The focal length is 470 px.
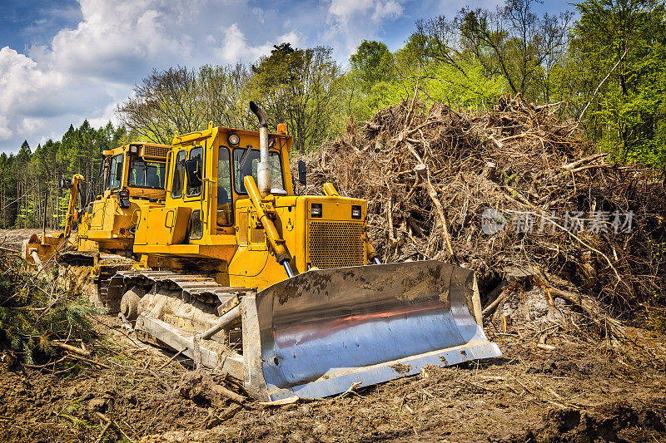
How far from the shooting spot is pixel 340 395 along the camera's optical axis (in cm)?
446

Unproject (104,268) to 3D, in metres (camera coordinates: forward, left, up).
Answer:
(8.52, 4.12, -0.84)

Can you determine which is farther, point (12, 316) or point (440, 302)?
point (440, 302)

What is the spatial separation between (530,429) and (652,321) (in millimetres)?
5107

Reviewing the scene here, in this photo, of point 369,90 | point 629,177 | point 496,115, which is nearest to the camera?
point 629,177

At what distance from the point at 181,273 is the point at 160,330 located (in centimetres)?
155

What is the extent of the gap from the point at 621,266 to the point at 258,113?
6.18m

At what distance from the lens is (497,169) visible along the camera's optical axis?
360 inches

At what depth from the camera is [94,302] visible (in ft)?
28.6

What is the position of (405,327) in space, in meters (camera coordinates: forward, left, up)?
(5.40, -0.82, -1.21)

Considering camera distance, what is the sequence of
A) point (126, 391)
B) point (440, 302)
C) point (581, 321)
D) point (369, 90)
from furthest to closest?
point (369, 90) > point (581, 321) > point (440, 302) > point (126, 391)

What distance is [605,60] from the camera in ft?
57.8

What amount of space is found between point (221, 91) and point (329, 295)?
1004 inches

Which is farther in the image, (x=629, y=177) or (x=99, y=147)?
(x=99, y=147)

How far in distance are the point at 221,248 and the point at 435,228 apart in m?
4.09

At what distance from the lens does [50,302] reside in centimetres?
521

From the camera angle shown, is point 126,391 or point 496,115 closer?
point 126,391

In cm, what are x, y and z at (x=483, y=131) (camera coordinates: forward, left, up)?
(992, -315, 189)

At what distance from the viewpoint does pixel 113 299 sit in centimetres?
822

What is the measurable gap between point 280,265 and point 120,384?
2098 mm

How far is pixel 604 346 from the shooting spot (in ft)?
22.4

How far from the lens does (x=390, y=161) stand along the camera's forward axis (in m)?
10.1

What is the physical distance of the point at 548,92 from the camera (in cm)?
2425
